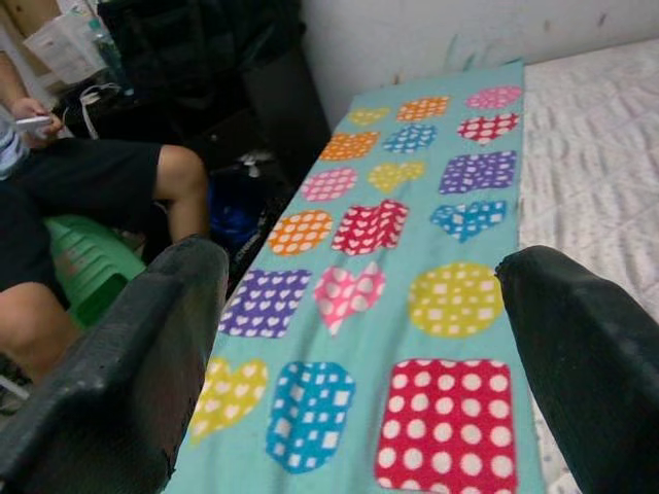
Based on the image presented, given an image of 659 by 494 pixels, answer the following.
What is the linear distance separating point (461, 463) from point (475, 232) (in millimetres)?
359

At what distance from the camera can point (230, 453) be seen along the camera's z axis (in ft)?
1.600

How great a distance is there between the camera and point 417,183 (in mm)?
817

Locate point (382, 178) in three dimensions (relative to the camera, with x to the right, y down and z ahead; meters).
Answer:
(0.113, -0.136, 0.874)

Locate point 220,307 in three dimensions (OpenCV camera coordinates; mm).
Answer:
(-26, 16, 100)

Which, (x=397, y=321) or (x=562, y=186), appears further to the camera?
(x=562, y=186)

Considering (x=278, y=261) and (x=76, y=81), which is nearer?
(x=278, y=261)

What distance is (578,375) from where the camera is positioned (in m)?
0.071

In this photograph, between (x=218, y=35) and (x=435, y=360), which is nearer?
(x=435, y=360)

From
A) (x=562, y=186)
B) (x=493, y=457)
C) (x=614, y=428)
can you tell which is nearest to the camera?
(x=614, y=428)

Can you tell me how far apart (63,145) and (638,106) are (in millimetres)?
1224

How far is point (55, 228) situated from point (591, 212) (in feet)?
3.520

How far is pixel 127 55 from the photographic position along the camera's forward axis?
3.552 feet

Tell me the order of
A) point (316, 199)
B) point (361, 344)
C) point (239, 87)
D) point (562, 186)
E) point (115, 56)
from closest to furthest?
1. point (361, 344)
2. point (562, 186)
3. point (316, 199)
4. point (239, 87)
5. point (115, 56)

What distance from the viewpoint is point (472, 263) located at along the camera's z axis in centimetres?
60.5

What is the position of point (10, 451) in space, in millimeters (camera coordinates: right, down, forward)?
(-35, 23, 46)

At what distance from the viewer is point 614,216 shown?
59.4 centimetres

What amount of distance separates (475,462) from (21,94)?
3.791 feet

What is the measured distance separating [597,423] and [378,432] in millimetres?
424

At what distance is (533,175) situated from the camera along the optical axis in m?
0.729

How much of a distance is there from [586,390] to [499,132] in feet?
2.973

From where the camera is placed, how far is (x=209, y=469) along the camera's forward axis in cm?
48.0

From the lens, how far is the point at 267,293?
69.3 cm
